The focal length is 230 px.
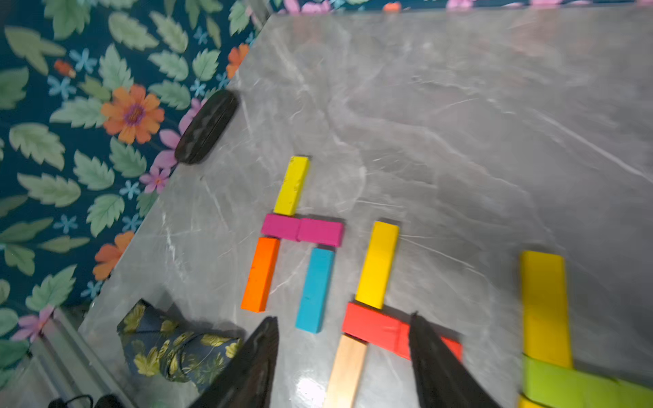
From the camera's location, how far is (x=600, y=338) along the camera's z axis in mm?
204

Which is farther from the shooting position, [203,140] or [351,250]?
[203,140]

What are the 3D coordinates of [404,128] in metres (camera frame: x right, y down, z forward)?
(0.103, -0.098, 0.338)

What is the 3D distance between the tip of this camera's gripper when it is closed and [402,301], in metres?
0.191

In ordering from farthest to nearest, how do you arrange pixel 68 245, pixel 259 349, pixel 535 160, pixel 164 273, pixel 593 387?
pixel 68 245
pixel 164 273
pixel 535 160
pixel 593 387
pixel 259 349

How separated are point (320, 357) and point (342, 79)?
0.400 meters

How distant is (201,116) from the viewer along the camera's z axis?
1.408 ft

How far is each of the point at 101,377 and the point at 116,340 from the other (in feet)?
0.153

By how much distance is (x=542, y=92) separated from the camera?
296 millimetres

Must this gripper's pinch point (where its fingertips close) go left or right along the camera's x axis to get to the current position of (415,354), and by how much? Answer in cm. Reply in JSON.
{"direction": "right", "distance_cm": 3.0}

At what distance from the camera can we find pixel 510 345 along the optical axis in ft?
0.722

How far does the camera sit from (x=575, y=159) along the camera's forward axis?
258 millimetres

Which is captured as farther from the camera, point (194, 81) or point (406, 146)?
point (194, 81)

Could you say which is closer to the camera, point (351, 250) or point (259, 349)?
point (259, 349)

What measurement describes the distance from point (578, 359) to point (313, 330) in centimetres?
24.9

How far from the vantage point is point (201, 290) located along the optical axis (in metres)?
0.343

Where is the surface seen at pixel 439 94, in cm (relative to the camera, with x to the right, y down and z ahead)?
(15.6, -14.6, 34.1)

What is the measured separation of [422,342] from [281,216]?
0.273m

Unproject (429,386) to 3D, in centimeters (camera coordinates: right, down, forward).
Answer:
(3.1, 5.7, 7.5)

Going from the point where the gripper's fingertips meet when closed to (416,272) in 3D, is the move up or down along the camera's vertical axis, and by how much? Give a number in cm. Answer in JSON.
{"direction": "down", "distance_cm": 2.8}

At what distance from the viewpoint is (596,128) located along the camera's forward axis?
26.4 cm

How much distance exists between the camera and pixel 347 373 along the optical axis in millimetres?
240

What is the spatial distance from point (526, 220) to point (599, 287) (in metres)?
0.078

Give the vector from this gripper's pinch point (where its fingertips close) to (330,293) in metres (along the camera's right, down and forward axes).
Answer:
(-0.005, 0.060, 0.192)

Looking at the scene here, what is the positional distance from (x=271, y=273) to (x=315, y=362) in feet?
0.374

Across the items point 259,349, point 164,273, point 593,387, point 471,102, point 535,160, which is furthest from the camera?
point 164,273

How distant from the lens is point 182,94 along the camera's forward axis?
49.4 centimetres
